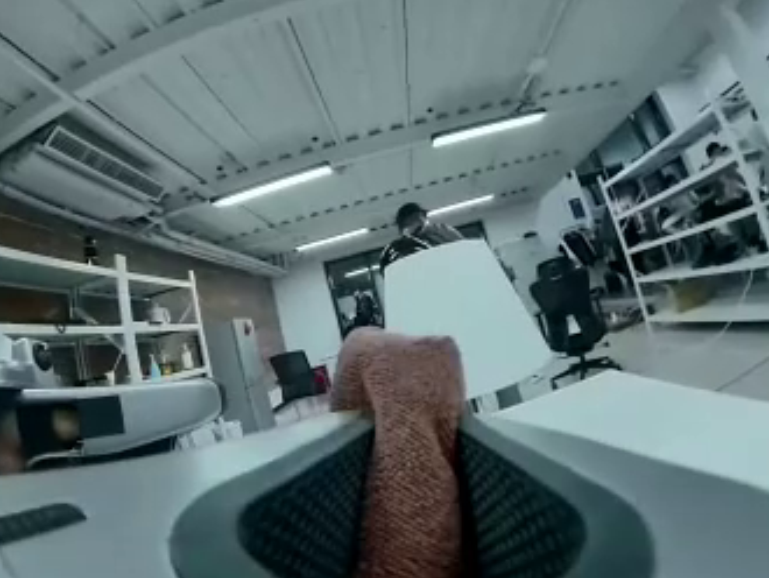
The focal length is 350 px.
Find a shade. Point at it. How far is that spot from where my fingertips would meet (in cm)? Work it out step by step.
Where the fingertips would meet: at (394, 409), depth: about 10.7 cm
Shade: at (450, 290), depth: about 39.2 cm
Forward = object depth - fingertip depth = 39.2 - 10.7 = 28.5 cm
Right of the fingertips: about 4.6 cm
Down from the fingertips: about 0.0 cm
Distance = sqrt(forward^2 + right^2 + down^2) = sqrt(28.5^2 + 4.6^2 + 0.0^2) = 28.9 cm
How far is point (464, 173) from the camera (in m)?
5.120
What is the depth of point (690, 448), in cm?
40.1
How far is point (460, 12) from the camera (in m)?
2.197
